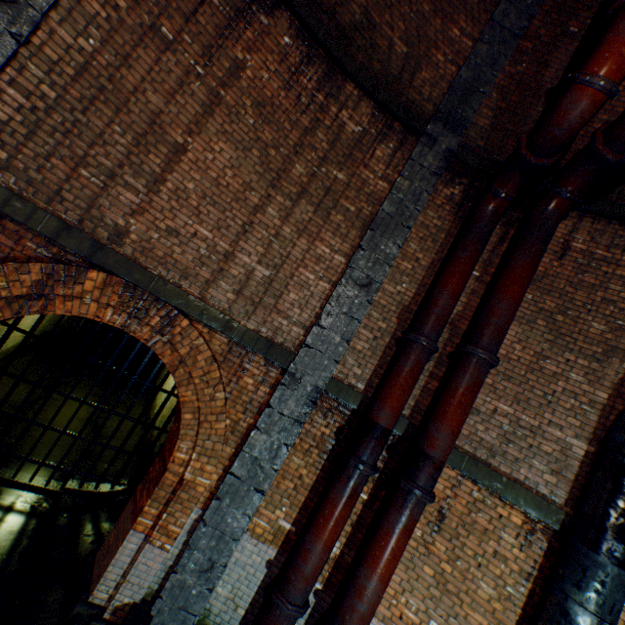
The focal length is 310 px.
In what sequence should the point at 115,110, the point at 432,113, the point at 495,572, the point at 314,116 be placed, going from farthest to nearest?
the point at 432,113 > the point at 314,116 > the point at 495,572 > the point at 115,110

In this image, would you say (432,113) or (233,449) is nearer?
(233,449)

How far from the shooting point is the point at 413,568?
4652 millimetres

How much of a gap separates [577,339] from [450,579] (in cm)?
412

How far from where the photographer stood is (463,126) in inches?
232

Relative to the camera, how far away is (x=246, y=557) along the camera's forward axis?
488 cm

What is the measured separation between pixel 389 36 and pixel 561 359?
21.0 feet

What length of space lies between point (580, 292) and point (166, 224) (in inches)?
264

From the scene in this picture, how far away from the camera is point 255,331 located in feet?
17.0

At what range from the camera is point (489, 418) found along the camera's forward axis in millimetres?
4980

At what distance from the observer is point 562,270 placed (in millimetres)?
5359

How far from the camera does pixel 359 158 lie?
5.69 meters

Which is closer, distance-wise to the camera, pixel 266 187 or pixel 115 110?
pixel 115 110

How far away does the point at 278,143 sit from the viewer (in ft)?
17.1

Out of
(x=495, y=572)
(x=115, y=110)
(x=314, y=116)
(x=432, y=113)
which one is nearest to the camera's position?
(x=115, y=110)

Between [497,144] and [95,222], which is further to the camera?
[497,144]

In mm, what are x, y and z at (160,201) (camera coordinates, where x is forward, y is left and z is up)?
(4539, 2206, 1610)

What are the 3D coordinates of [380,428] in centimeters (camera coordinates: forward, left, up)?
(460, -100, -170)

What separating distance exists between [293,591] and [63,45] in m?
7.44

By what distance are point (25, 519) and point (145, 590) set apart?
3.21 metres

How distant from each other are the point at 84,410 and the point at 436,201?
40.4ft

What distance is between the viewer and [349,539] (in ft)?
16.0

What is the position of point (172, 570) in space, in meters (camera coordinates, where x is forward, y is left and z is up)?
(4.75, 2.13, -3.93)
